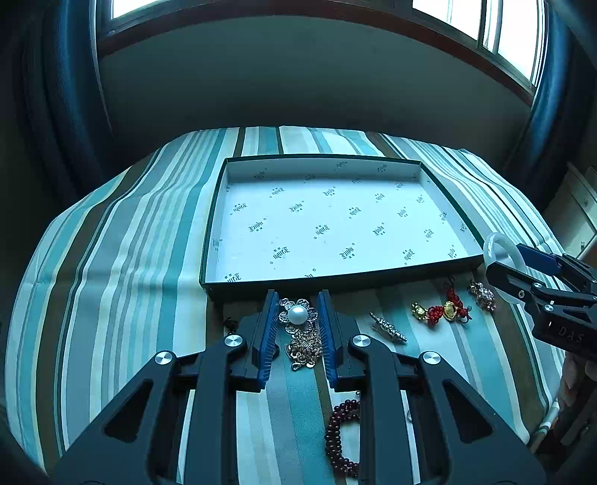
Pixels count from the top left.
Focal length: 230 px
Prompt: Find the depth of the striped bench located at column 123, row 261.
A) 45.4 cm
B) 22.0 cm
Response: B

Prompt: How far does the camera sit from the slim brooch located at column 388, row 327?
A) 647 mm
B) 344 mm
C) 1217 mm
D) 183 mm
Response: D

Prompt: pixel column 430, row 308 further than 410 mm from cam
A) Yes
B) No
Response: B

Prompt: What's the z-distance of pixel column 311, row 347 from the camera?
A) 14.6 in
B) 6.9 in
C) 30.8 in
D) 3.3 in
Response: B

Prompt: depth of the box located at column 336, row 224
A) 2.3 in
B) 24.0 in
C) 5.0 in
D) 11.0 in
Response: D

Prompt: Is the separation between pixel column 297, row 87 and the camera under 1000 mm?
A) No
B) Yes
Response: B

